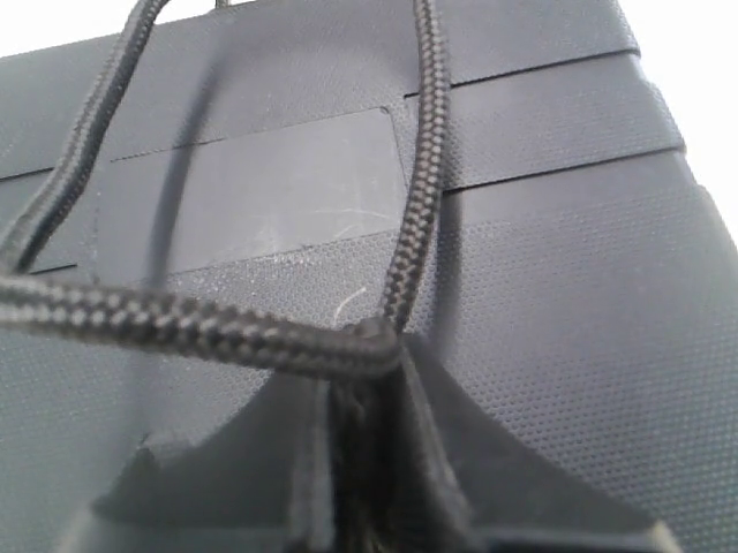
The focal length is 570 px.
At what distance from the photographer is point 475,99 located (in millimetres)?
181

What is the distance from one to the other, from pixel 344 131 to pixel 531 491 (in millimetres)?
138

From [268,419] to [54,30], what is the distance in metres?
0.291

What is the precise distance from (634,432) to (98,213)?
16.5 cm

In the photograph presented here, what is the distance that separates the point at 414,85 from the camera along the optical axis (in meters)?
0.185

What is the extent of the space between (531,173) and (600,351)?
0.055m

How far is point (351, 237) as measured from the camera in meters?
0.166

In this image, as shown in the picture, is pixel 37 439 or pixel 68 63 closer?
pixel 37 439

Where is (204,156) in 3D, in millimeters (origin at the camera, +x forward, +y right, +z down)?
(185, -53, -31)

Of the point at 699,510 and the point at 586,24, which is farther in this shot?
the point at 586,24

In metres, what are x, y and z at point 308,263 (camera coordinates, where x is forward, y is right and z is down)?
(0.164, -0.017, 0.004)

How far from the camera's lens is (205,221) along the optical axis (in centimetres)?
17.5

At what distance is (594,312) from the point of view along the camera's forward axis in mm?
147

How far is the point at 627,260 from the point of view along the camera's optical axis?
15.1 cm

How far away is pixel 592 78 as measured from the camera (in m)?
0.177

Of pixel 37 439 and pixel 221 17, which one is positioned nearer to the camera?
pixel 37 439

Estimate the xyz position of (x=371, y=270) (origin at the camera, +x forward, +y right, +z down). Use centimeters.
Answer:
(16.1, 0.1, 0.5)

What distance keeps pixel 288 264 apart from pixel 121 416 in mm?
61

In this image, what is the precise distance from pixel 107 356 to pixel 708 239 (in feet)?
0.549

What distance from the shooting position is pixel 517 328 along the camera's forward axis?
14.8 cm

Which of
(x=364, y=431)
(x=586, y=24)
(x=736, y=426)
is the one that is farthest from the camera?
(x=586, y=24)

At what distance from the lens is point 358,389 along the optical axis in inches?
3.99

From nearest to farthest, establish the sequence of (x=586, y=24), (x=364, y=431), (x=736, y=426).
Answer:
(x=364, y=431)
(x=736, y=426)
(x=586, y=24)
